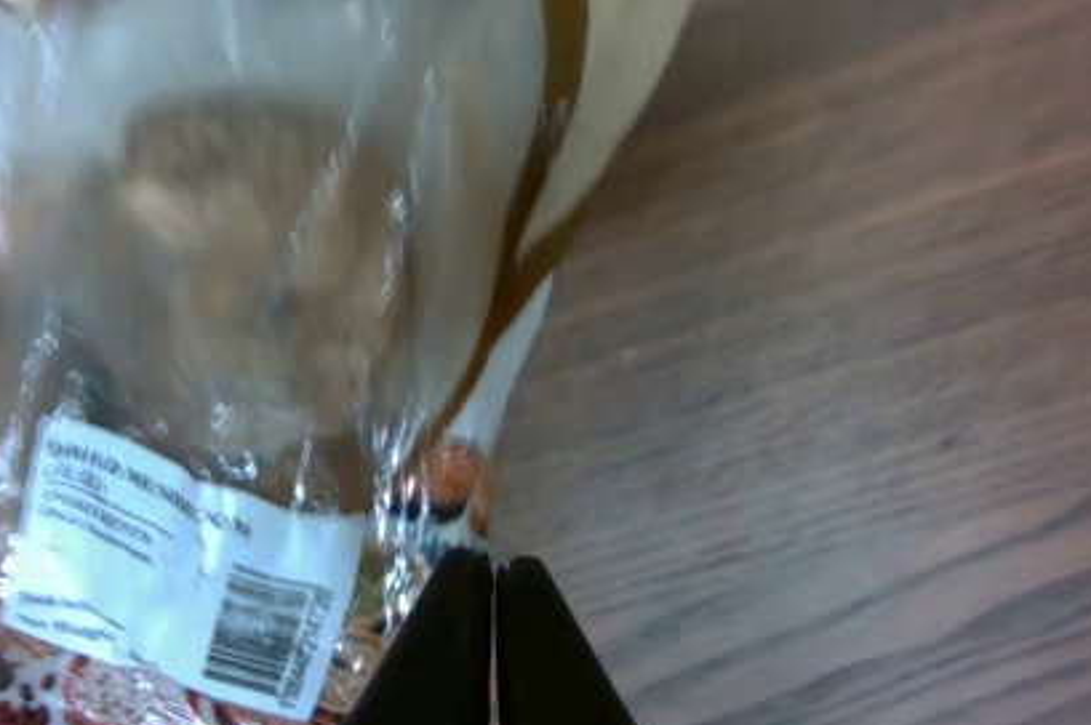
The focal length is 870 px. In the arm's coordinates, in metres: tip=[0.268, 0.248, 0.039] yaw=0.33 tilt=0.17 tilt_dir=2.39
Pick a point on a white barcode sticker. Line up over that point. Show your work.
White barcode sticker: at (185, 579)
Spot straight below the gripper: (526, 412)
Gap right in the image ≈ -0.053 m
Gap up in the image ≈ -0.024 m
Image right, in the arm's axes = (cos(yaw), sin(yaw)) = (cos(0.33), sin(0.33)) = (0.946, 0.324)
Image up, in the arm's axes = (-sin(yaw), cos(yaw)) = (-0.324, 0.946)
Move = gap right * image right + gap up * image up = -0.053 * (0.946, 0.324) + (-0.024) * (-0.324, 0.946) = (-0.042, -0.040) m
New position = tip + move = (0.268, 0.248) + (-0.042, -0.040) = (0.226, 0.208) m
Distance to move = sqrt((-0.042)^2 + (-0.040)^2) = 0.058 m
Lined up already (within 0.02 m)? 0.058 >= 0.02, so no
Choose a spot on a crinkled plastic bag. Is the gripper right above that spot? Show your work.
Crinkled plastic bag: at (150, 86)
Spot straight below the gripper: (526, 412)
Gap right in the image ≈ -0.055 m
Gap up in the image ≈ 0.052 m
Image right, in the arm's axes = (cos(yaw), sin(yaw)) = (cos(0.33), sin(0.33)) = (0.946, 0.324)
Image up, in the arm's axes = (-sin(yaw), cos(yaw)) = (-0.324, 0.946)
Move = gap right * image right + gap up * image up = -0.055 * (0.946, 0.324) + 0.052 * (-0.324, 0.946) = (-0.069, 0.031) m
New position = tip + move = (0.268, 0.248) + (-0.069, 0.031) = (0.199, 0.279) m
Distance to move = sqrt((-0.069)^2 + 0.031^2) = 0.076 m
Lined up (within 0.02 m)? 0.076 >= 0.02, so no
